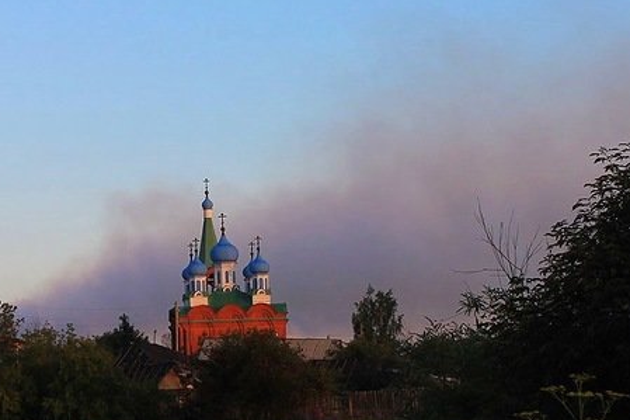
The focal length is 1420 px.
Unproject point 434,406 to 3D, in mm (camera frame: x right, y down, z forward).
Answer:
(1185, 1975, 14603)

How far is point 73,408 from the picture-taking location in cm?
2882

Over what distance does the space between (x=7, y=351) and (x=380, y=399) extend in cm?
827

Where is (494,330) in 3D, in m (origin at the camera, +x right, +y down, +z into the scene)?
(1.70, 1.15, 13.92)

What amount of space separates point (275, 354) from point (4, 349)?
22.2 feet

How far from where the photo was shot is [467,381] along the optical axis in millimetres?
14275

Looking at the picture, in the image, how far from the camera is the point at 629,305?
12019 mm

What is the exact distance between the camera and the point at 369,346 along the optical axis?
56672 millimetres

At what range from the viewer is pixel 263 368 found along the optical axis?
28854mm

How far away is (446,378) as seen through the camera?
614 inches

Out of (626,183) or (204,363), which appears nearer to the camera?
(626,183)

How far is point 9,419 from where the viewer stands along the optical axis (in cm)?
2867

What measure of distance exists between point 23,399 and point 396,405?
764 centimetres

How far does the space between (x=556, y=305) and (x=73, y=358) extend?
18293mm

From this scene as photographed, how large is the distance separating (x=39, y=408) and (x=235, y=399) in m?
4.06

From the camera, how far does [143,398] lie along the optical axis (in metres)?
29.9

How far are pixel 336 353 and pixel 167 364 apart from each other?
13302 mm

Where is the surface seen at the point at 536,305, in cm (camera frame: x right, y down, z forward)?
(198, 86, 1313)

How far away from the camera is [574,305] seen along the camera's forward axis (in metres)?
12.7
